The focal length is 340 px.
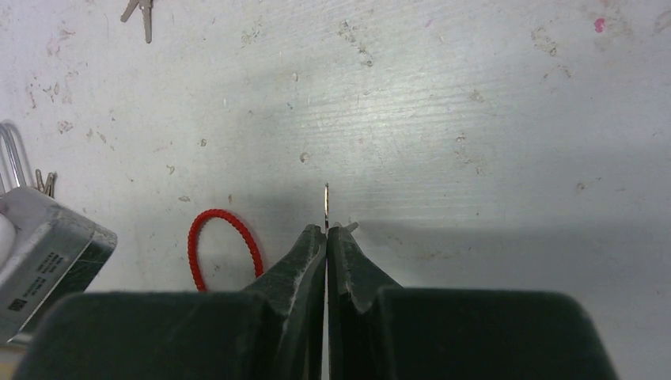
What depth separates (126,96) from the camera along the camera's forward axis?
0.257 meters

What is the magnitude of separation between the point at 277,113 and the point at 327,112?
3.3cm

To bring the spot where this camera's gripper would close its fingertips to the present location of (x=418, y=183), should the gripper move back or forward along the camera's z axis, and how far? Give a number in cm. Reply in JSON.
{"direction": "forward", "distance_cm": 2.7}

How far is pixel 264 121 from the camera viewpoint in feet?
0.687

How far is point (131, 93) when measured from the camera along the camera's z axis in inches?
10.02

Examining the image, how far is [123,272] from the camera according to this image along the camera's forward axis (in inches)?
11.18

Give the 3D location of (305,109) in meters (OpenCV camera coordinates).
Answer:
(-0.016, -0.046, 0.197)

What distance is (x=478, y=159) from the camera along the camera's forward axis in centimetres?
16.3

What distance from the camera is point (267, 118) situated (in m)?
0.208

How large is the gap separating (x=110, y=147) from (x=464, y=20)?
10.55 inches

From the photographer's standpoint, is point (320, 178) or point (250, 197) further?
point (250, 197)

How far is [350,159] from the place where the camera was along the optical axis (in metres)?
0.190

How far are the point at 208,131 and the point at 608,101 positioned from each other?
216mm

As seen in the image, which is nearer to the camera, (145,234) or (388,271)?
(388,271)

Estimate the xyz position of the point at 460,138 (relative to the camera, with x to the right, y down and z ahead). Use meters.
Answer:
(0.061, -0.025, 0.165)

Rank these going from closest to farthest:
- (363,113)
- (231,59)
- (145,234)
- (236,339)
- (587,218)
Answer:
1. (236,339)
2. (587,218)
3. (363,113)
4. (231,59)
5. (145,234)

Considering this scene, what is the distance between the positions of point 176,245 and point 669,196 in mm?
281

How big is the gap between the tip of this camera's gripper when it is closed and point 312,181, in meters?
0.057

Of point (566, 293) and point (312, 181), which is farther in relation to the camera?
point (312, 181)

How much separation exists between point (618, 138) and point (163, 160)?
0.265 m

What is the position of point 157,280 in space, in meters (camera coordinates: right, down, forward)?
(-0.137, 0.072, 0.268)

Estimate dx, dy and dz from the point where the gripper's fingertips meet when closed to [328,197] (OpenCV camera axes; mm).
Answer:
(1, -14, 49)

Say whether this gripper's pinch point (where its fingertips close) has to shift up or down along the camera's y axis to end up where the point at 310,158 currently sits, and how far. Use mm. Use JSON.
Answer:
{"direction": "up", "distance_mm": 36}

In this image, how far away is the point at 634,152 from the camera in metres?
0.139

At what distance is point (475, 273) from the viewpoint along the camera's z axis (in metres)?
0.170

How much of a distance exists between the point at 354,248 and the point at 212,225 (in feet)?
0.506

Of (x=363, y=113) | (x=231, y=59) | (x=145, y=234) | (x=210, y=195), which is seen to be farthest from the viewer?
(x=145, y=234)
